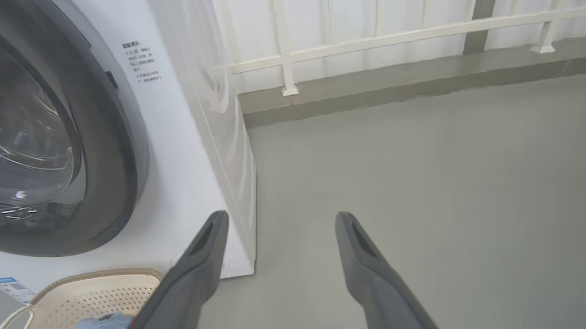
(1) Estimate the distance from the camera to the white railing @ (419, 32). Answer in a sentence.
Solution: From the viewpoint of this photo, the white railing @ (419, 32) is 1075 mm away.
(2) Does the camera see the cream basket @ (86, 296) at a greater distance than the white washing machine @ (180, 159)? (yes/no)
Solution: yes
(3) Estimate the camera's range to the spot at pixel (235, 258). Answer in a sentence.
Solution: The estimated depth of the spot at pixel (235, 258) from the camera is 510 mm.
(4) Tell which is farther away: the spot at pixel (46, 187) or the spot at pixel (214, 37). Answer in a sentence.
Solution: Of the spot at pixel (46, 187) and the spot at pixel (214, 37), the one with the larger depth is the spot at pixel (214, 37).
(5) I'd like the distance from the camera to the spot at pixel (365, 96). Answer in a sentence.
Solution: Relative to the camera, the spot at pixel (365, 96) sits at a depth of 1126 mm.
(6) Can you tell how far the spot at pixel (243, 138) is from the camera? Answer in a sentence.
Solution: The spot at pixel (243, 138) lies at roughly 667 mm from the camera.
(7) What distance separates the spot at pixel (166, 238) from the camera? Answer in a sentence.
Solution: The spot at pixel (166, 238) sits 461 mm from the camera.
